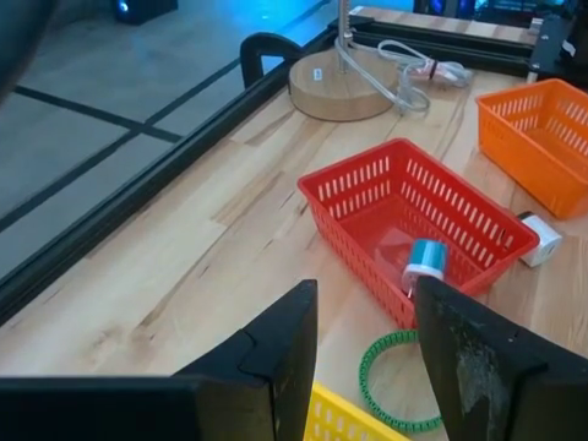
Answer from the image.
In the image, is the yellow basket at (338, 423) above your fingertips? No.
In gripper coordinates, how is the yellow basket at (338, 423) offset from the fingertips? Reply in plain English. It needs 0.8 cm to the left, 11.1 cm down and 6.0 cm forward.
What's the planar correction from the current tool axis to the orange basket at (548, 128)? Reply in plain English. Correction is 23.1 cm to the right and 0.5 cm up.
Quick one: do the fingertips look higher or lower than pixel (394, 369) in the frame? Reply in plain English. The fingertips are higher in the frame.
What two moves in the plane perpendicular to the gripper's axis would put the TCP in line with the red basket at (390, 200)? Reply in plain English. To center the red basket at (390, 200) on the tool axis, the gripper moves 4.2 cm to the right and 5.3 cm down.
